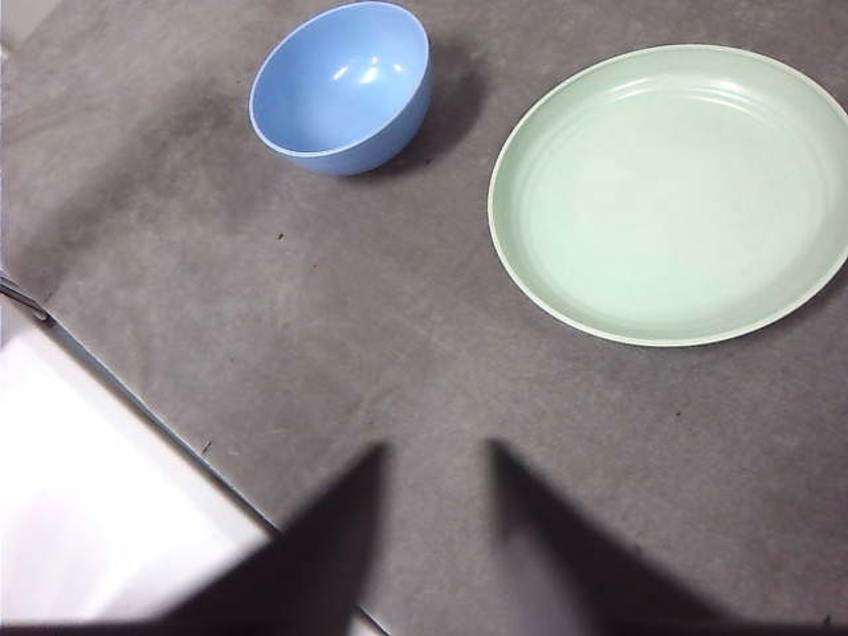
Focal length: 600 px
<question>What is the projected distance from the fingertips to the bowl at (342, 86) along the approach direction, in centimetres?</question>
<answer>about 39.6 cm</answer>
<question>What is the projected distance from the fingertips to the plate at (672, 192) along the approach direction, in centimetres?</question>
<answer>about 25.7 cm</answer>
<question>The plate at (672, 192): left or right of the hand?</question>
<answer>right</answer>
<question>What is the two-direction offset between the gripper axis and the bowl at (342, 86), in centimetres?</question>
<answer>left 7.2 cm and up 7.0 cm</answer>
